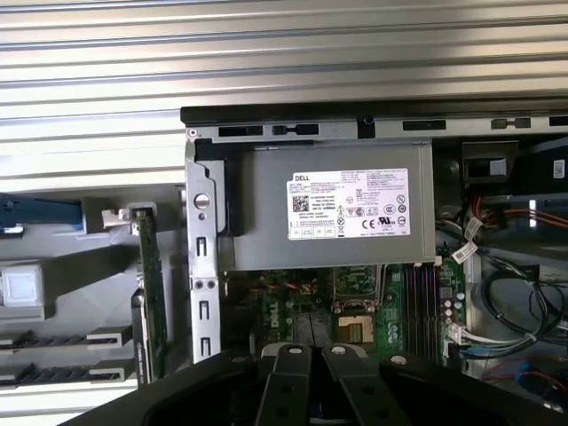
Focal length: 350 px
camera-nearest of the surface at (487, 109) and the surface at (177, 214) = The surface at (487, 109).
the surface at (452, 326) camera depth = 361 mm.
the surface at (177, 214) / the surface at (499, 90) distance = 369 mm.
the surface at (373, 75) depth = 372 mm.
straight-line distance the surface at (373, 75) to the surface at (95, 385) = 451 mm.
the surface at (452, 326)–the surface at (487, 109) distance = 238 mm.
